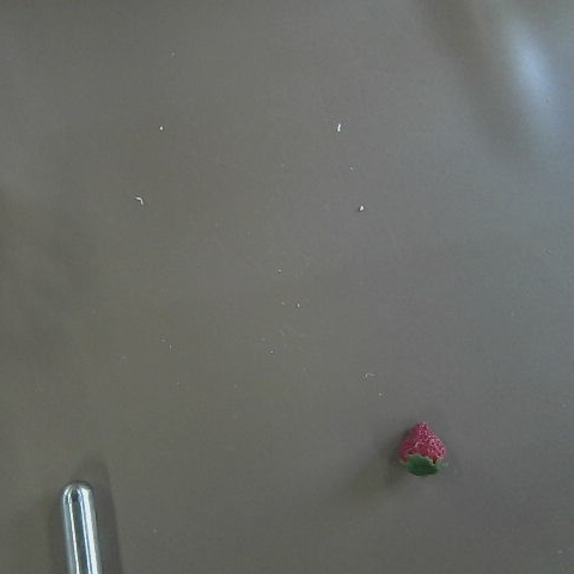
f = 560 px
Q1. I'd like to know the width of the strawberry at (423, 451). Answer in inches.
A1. 1.2

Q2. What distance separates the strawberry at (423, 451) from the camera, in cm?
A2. 39.3

